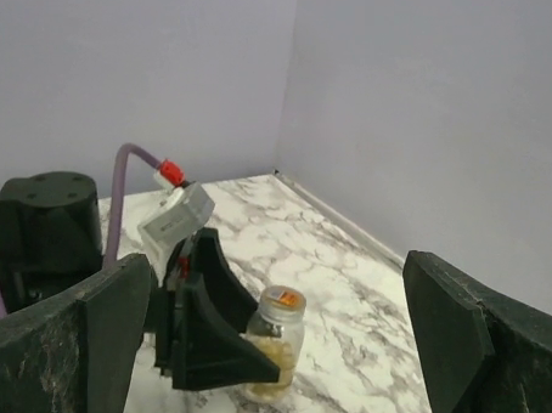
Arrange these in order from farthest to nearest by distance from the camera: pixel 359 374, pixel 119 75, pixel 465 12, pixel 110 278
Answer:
pixel 119 75
pixel 465 12
pixel 359 374
pixel 110 278

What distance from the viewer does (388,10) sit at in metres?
0.68

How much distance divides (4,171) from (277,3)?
1.692ft

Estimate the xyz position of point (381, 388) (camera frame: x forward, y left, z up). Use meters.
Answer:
(0.504, -0.112, -0.193)

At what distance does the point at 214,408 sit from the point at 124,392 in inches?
14.13

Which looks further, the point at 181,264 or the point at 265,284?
the point at 265,284

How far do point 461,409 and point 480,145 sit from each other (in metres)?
0.55

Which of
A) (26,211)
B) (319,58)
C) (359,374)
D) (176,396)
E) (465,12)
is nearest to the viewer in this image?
(26,211)

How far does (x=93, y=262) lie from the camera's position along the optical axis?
0.37 meters

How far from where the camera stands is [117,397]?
123mm

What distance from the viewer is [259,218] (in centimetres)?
78.8

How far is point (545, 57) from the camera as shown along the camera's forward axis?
1.662 feet

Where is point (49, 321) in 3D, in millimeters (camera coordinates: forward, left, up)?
(93, 43, -22)

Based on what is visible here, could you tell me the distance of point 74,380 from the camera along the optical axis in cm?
9.9

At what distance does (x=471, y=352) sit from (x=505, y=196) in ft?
1.78

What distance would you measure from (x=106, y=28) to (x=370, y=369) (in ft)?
1.92

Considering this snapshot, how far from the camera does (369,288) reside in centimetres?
65.8

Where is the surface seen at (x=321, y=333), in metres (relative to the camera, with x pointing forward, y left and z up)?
(0.566, -0.055, -0.150)

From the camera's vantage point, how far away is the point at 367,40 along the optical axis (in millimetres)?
727

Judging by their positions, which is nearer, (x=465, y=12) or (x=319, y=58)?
(x=465, y=12)

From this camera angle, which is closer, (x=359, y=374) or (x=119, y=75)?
(x=359, y=374)

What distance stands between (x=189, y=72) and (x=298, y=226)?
314mm

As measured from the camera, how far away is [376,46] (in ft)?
2.34
